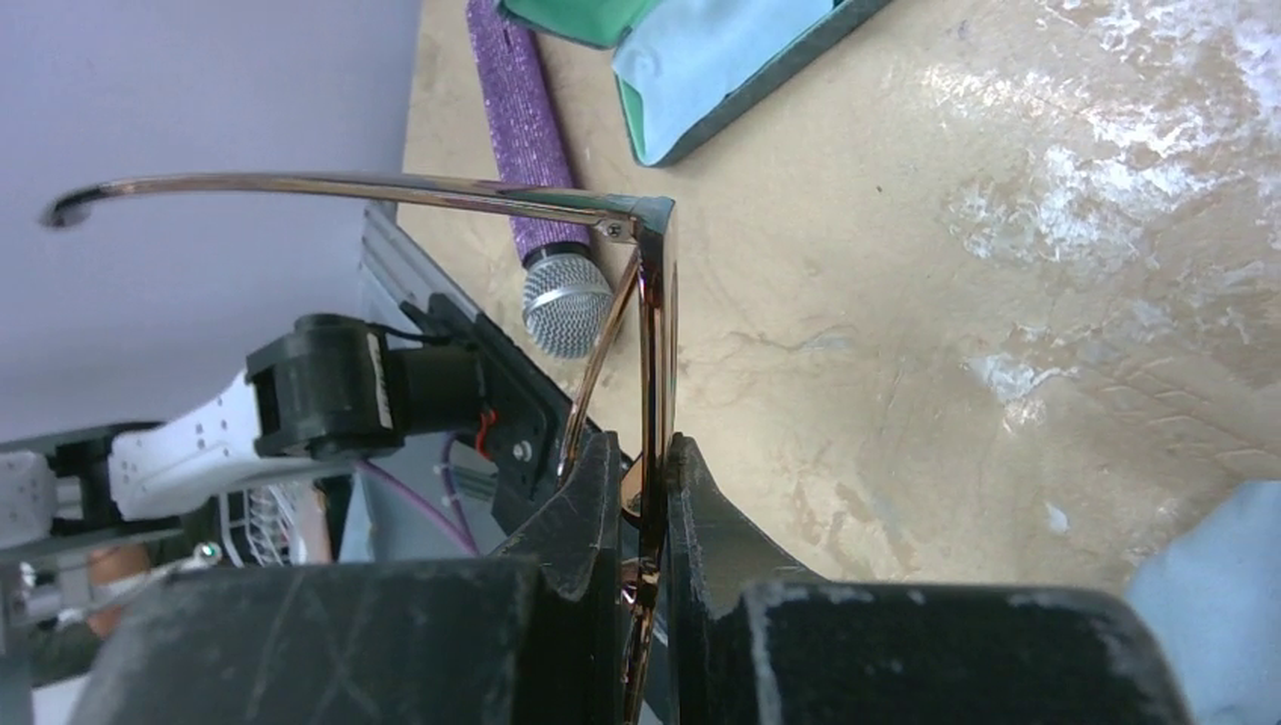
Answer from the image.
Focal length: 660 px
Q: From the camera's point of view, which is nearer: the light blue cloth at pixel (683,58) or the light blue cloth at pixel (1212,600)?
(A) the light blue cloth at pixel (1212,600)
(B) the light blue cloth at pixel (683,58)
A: (A)
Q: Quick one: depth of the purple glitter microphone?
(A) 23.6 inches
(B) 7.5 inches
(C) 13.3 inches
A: (C)
